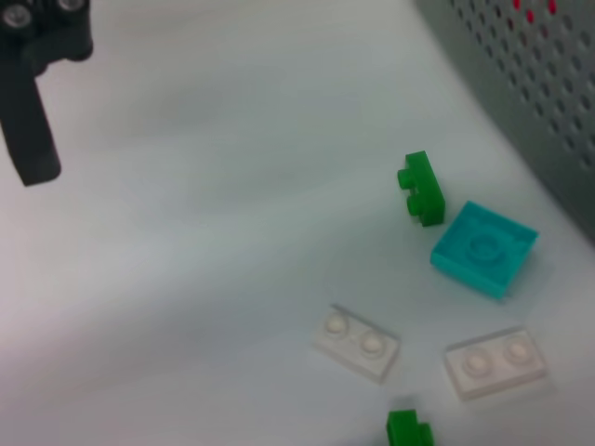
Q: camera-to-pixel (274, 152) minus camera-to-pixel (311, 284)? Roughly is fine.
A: Approximately 5 centimeters
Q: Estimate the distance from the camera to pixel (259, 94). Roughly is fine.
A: Approximately 31 centimeters
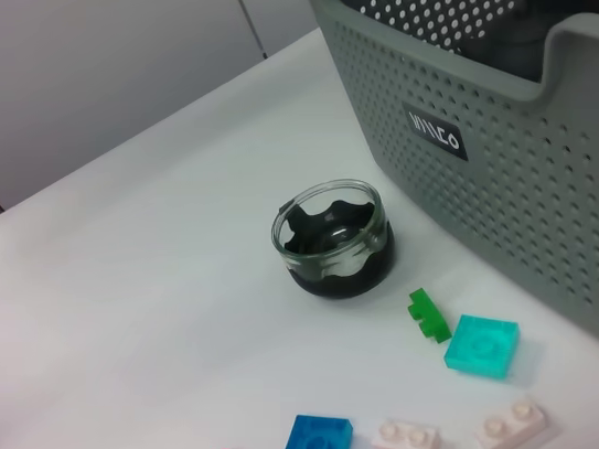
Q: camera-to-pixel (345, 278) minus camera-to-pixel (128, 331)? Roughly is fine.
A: Approximately -8 centimeters
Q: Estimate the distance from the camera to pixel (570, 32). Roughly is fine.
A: Approximately 22 centimeters
